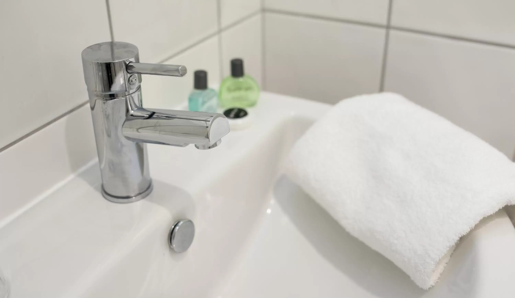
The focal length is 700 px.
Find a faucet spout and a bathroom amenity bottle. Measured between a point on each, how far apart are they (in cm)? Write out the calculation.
Faucet spout: at (175, 128), depth ≈ 67.8 cm
Bathroom amenity bottle: at (238, 88), depth ≈ 91.6 cm
Gap across the image ≈ 8.1 cm
Depth gap = 91.6 - 67.8 = 23.8 cm
Total distance = sqrt(gap across the image^2 + depth gap^2) = sqrt(8.1^2 + 23.8^2) = 25.1 cm
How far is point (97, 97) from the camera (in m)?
0.68
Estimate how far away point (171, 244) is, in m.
0.74
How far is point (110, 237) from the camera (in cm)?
69.8
